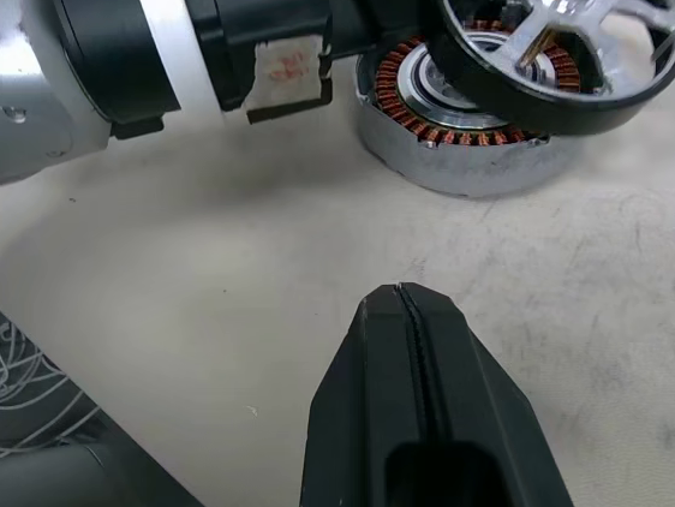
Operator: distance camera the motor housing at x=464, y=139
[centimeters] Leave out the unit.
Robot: 14.9
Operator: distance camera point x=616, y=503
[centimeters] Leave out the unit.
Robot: 11.7
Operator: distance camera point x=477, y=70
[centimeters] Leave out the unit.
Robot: 12.7
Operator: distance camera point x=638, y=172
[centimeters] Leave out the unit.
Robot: 16.4
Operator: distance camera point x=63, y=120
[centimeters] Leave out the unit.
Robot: 11.6
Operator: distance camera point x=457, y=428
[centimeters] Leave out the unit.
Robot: 5.9
